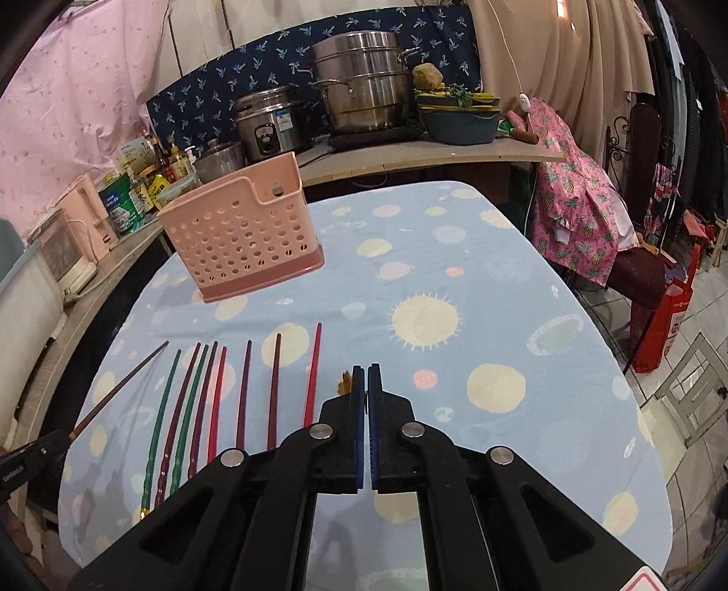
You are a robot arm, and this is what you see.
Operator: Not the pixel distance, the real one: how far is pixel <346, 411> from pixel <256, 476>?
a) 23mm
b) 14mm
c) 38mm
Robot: c
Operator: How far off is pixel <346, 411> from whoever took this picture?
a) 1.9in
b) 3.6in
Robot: b
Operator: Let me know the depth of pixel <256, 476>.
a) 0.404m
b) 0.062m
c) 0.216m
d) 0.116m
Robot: b
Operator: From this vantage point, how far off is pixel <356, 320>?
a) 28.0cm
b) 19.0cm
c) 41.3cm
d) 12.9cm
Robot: a
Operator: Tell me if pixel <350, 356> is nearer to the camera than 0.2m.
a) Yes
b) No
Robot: b
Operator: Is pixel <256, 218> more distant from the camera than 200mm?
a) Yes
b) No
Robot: a
